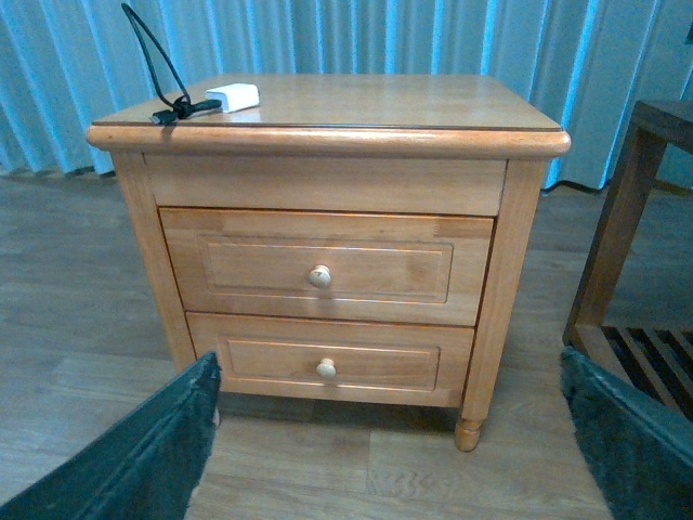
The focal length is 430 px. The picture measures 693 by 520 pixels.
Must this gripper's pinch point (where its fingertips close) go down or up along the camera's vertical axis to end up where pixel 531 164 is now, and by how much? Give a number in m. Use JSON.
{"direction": "up", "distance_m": 0.120}

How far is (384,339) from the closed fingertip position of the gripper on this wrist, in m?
0.461

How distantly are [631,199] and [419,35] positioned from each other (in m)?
0.986

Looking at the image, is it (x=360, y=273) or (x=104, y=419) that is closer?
(x=360, y=273)

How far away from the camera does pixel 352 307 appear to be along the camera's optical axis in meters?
0.531

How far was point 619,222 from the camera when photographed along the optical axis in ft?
2.332

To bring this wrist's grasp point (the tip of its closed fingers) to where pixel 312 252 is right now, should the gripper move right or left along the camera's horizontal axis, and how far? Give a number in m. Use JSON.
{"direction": "left", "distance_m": 0.048}

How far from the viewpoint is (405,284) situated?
0.505 meters

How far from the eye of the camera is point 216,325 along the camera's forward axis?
1.870 feet

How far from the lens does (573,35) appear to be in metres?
1.326

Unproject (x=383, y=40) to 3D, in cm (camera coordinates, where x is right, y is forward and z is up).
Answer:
(12.1, 141.8, 74.4)

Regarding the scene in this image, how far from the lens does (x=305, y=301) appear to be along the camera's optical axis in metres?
0.534

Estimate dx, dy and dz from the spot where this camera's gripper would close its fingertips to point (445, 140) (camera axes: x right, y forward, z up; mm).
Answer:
(84, 302, 139)

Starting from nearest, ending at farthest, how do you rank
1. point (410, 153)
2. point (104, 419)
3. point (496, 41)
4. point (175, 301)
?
point (410, 153) < point (175, 301) < point (104, 419) < point (496, 41)

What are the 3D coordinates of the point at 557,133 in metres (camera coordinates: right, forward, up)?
(0.195, 0.398, 0.122)

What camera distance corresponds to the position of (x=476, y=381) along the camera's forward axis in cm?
57.9

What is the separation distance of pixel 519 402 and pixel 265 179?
59.2cm

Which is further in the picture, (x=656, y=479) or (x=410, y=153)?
(x=410, y=153)

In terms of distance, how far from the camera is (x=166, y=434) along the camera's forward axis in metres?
0.076

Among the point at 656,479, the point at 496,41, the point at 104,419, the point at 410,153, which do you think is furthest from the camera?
the point at 496,41

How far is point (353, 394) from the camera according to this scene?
0.617 m

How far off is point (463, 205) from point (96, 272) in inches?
42.66

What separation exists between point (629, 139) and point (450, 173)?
418 millimetres

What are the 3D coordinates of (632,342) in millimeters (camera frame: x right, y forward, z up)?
(531, 793, -144)

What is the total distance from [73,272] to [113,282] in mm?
149

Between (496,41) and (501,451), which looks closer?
(501,451)

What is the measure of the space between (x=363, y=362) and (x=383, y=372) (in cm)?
3.3
